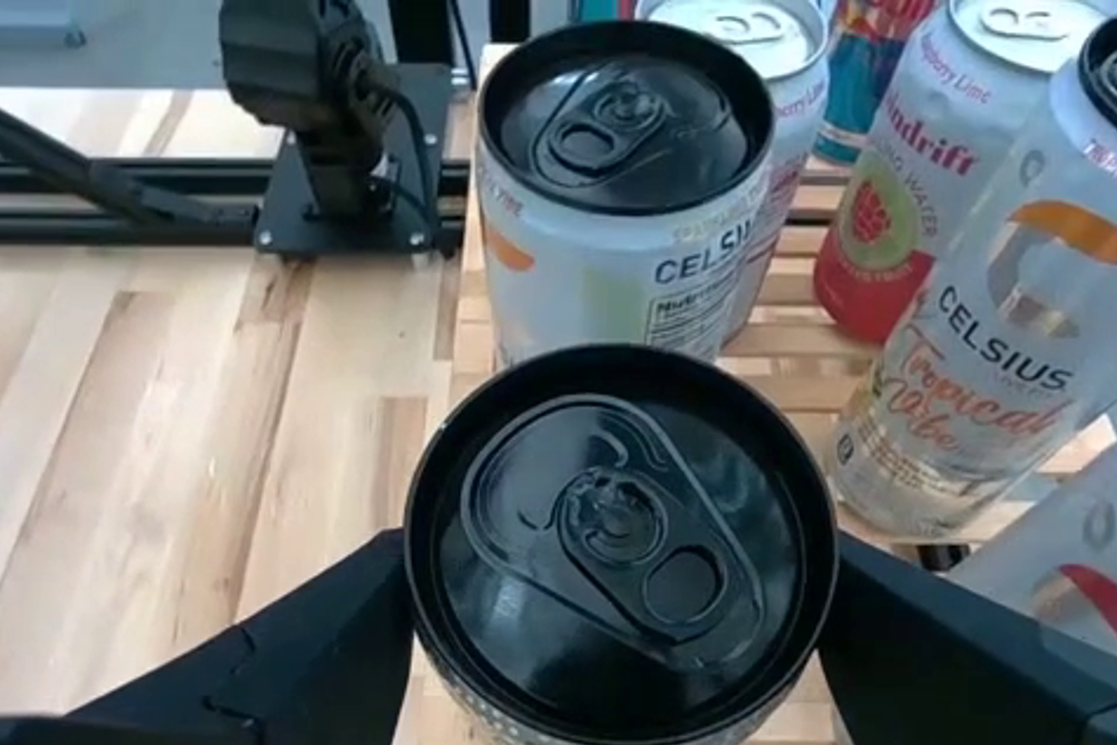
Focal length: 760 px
Could you estimate how far the can is from the camera, in inches? A rough figure will do. Tell me briefly. -> About 4 in from the camera.
Does the can measure less than 3 in from side to side? Write 1 for yes and 0 for no. -> 1
